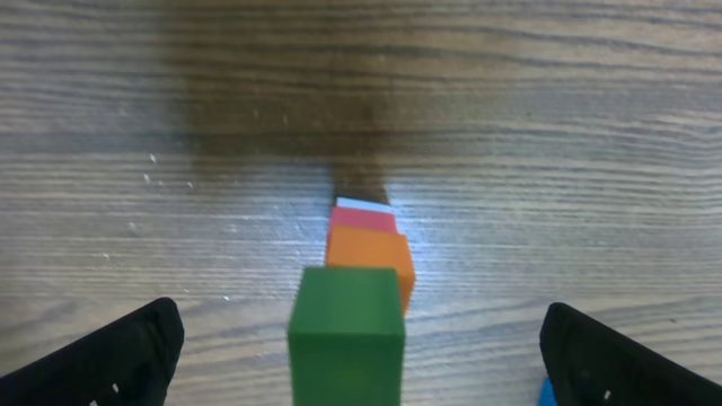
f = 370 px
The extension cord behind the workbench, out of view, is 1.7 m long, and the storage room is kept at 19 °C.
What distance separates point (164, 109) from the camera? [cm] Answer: 16.5 centimetres
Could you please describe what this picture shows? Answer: Looking down at a wood-grain surface, the picture shows green, orange, red and light blue blocks that seem to be stacked, with two black gripper fingers at the lower edges and a bit of something blue at the lower right.
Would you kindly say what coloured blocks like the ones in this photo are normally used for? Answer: They are normally used for stacking, building and play.
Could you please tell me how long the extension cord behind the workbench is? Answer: 1.7 m
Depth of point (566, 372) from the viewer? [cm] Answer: 8.8 centimetres
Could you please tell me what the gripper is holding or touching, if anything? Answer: The gripper's fingers are open and don't appear to be holding or touching anything.
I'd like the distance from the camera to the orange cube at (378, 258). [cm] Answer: 10.8 centimetres
